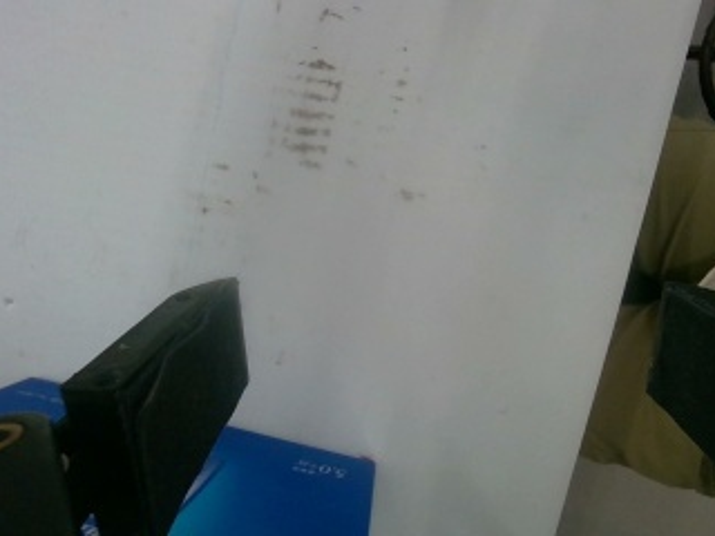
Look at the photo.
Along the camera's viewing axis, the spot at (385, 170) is 328 mm out.
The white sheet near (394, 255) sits 331 mm from the camera.
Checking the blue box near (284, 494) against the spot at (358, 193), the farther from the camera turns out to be the spot at (358, 193).
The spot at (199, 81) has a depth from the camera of 333 mm.
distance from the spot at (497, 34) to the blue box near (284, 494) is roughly 318 mm
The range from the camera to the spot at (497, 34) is 318 mm.
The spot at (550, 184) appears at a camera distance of 323 mm.
